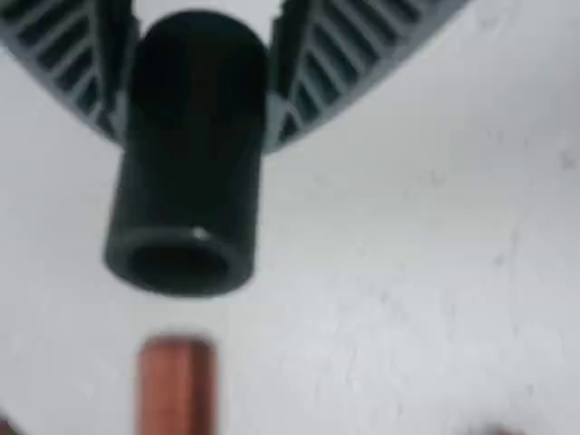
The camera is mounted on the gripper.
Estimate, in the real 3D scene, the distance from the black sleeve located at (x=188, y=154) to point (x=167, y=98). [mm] 15 millimetres
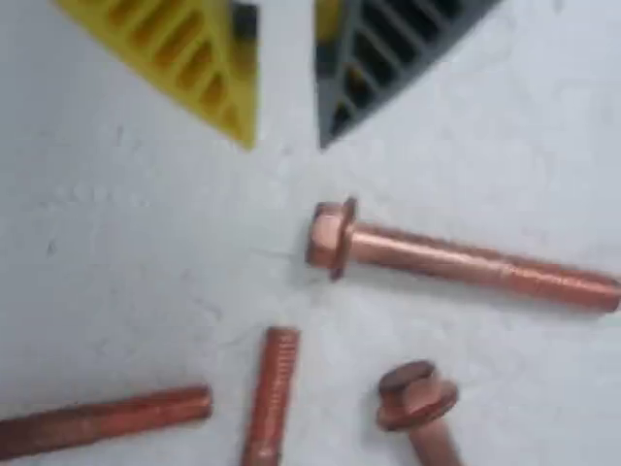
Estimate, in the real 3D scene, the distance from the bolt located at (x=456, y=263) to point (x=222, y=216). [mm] 117 millimetres
